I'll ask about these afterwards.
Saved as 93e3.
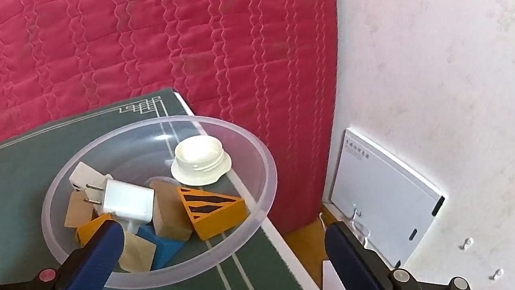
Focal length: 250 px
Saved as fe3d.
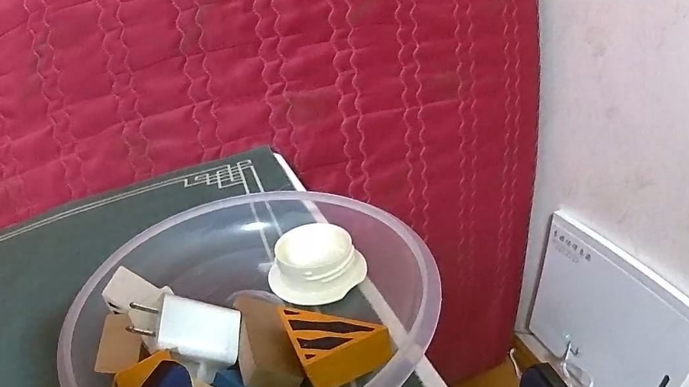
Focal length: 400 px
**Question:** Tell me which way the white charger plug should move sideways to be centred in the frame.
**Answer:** Right.

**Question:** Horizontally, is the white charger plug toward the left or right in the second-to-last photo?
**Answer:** Left.

